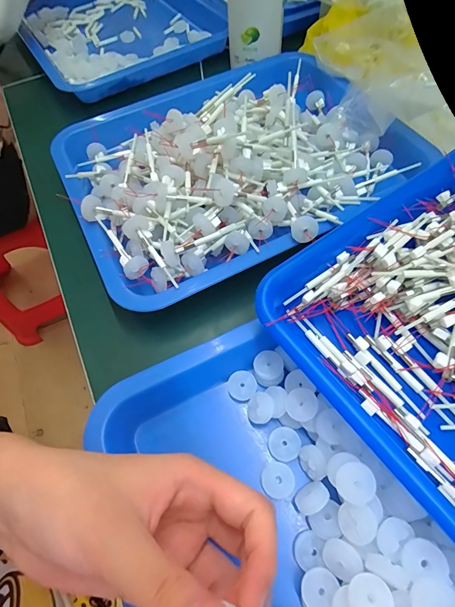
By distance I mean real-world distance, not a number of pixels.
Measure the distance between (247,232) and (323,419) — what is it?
16.4cm

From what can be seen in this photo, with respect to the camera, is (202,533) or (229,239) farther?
(229,239)

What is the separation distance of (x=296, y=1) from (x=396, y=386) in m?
0.535

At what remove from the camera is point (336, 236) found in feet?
0.810

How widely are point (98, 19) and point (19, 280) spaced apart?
96.5cm

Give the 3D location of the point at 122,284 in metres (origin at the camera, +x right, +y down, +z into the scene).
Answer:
(-0.083, -0.015, 0.277)

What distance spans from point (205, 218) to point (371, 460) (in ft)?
0.672

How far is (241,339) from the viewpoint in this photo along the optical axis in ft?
0.814

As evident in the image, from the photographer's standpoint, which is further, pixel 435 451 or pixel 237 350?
pixel 237 350

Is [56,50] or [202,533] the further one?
[56,50]

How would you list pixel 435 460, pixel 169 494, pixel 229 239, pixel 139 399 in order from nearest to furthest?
1. pixel 169 494
2. pixel 435 460
3. pixel 139 399
4. pixel 229 239

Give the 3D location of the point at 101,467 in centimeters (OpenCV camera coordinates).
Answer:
(-5.8, 7.6, 16.2)

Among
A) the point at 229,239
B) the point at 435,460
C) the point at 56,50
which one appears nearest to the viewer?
the point at 435,460

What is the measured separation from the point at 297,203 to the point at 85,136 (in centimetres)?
24.8

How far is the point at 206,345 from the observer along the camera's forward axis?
247mm

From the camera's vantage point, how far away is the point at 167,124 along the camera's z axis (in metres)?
0.339

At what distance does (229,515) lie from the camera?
0.524ft

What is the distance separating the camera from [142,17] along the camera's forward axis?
57.3 cm

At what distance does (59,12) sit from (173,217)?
0.533m

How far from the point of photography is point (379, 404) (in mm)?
208

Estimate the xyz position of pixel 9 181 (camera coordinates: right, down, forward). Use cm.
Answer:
(-42.6, -23.8, 68.4)

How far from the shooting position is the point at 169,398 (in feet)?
0.819

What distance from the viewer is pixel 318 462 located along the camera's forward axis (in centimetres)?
21.8
